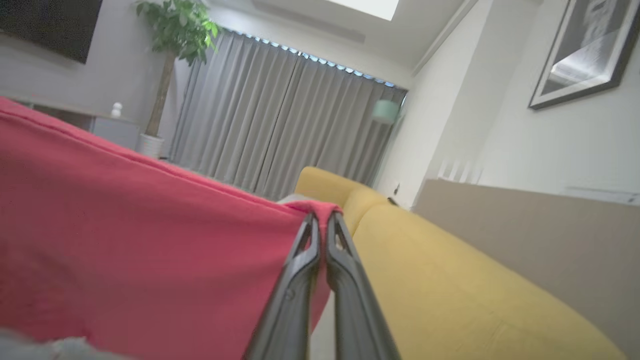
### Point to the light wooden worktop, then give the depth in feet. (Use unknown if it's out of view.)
unknown

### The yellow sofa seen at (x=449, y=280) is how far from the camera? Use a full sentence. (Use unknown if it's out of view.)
From the viewpoint of this photo, the yellow sofa seen at (x=449, y=280) is 1.4 feet away.

